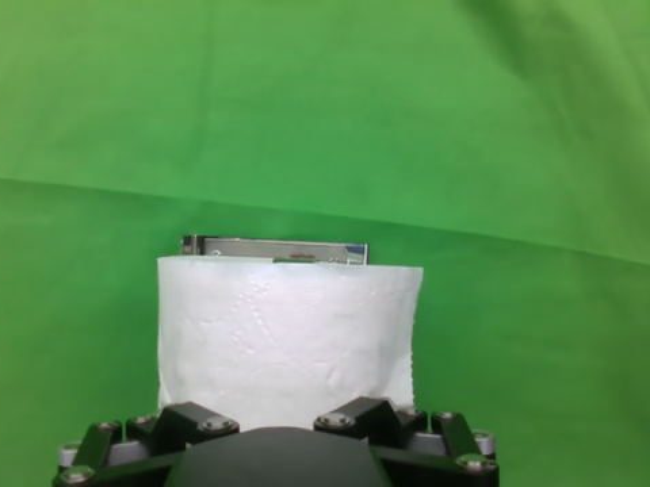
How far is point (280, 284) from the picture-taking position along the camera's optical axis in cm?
18.7

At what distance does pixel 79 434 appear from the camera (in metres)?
0.325

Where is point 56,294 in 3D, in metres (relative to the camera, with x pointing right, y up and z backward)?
(-0.146, -0.028, -0.325)

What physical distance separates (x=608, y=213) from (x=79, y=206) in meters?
0.290

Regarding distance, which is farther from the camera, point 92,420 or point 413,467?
point 92,420

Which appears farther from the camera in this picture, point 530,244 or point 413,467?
point 530,244

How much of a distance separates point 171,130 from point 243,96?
0.044 m

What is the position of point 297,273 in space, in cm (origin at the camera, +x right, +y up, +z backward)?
(-0.9, -0.9, -18.8)

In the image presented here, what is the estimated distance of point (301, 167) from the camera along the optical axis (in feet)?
1.102

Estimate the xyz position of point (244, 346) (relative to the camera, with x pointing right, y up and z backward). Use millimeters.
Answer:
(-25, -32, -186)

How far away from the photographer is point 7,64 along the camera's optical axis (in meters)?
0.322

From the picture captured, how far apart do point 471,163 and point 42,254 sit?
0.788ft

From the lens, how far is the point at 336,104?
13.28 inches

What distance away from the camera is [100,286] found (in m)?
0.327

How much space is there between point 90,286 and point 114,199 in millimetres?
49

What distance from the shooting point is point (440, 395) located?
343 mm

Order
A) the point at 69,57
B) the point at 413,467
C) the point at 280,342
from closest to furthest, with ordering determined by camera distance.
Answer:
the point at 413,467 < the point at 280,342 < the point at 69,57

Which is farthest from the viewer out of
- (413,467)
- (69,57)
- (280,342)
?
(69,57)

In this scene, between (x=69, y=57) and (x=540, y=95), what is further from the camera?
(x=540, y=95)

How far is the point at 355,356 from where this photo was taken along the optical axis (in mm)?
190

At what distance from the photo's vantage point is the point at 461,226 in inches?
13.51

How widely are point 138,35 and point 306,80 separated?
3.73 inches

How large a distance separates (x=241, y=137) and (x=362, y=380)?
7.24 inches
